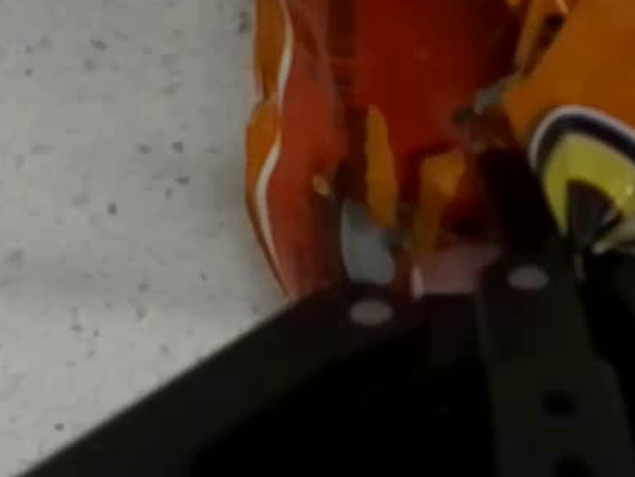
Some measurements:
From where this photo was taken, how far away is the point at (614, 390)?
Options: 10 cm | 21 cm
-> 10 cm
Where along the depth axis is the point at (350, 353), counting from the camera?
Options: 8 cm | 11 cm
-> 11 cm
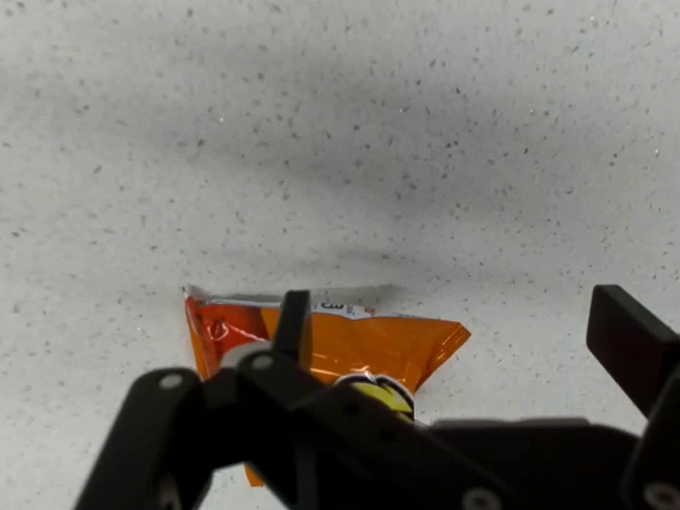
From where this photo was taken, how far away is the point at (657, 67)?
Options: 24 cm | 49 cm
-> 24 cm
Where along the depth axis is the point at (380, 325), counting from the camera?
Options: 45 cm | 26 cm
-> 26 cm
